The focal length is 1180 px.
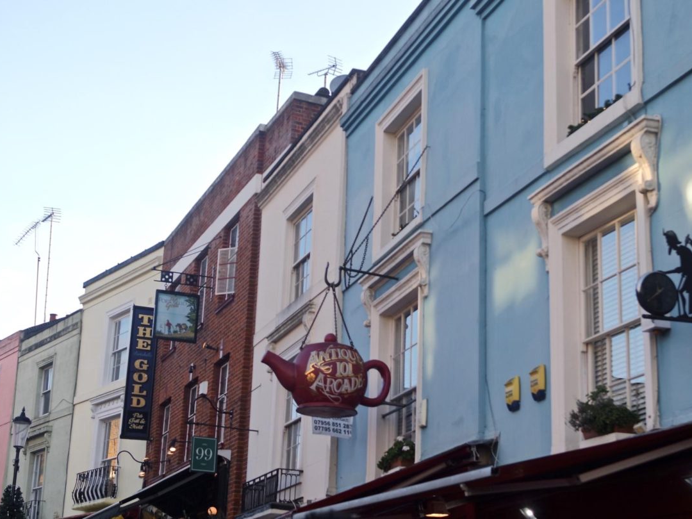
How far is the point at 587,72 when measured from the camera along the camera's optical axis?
10760 mm

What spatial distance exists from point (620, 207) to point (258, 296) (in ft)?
33.6

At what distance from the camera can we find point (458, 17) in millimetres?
13312

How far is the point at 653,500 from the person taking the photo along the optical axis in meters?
8.54

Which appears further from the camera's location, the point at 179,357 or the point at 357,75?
the point at 179,357

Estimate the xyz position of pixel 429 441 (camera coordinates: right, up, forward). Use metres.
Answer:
(0.86, -1.88, 12.15)

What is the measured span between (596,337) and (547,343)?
0.59 m

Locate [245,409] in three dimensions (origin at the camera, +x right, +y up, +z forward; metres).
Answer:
(-1.58, -2.36, 18.60)

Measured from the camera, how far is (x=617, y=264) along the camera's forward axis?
963 centimetres

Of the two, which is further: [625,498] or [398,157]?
[398,157]

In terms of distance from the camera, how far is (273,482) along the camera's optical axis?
54.0 feet

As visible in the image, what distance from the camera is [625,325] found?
9.30 metres

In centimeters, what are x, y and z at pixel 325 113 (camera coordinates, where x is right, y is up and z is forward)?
(-30, 211, 1704)

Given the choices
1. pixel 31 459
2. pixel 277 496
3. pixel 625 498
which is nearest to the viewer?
pixel 625 498

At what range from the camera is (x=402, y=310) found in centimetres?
1383

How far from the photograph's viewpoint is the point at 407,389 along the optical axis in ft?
43.4

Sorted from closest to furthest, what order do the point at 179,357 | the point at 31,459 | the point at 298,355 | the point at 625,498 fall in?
the point at 625,498
the point at 298,355
the point at 179,357
the point at 31,459

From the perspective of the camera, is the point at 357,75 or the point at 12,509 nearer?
the point at 357,75

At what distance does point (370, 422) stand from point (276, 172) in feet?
20.4

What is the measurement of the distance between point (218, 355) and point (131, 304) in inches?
270

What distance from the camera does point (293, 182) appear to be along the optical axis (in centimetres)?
1840

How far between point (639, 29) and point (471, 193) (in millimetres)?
3015

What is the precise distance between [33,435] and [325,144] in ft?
50.0
